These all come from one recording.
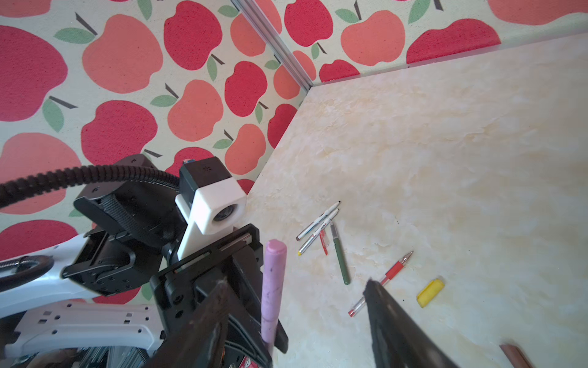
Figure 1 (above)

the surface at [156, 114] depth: 59.0cm
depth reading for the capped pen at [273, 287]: 12.1cm
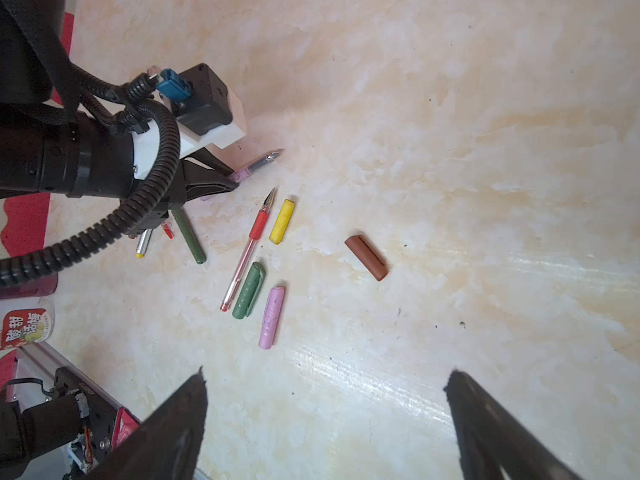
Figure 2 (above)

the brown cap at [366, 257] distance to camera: 23.2cm
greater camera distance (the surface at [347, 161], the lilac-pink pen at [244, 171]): the lilac-pink pen at [244, 171]
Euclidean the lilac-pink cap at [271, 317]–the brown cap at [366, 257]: 11.3cm
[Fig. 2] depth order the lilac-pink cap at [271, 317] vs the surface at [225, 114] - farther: the lilac-pink cap at [271, 317]
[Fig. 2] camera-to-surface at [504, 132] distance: 19.2cm
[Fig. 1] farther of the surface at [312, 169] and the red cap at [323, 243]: the surface at [312, 169]
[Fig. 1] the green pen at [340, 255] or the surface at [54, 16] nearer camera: the green pen at [340, 255]
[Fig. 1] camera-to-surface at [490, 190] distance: 29.3cm
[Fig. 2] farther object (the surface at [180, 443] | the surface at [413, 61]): the surface at [413, 61]
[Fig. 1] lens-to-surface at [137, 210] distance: 19.5cm
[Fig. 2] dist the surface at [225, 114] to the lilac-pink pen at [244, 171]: 12.1cm
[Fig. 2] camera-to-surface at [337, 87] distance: 26.0cm
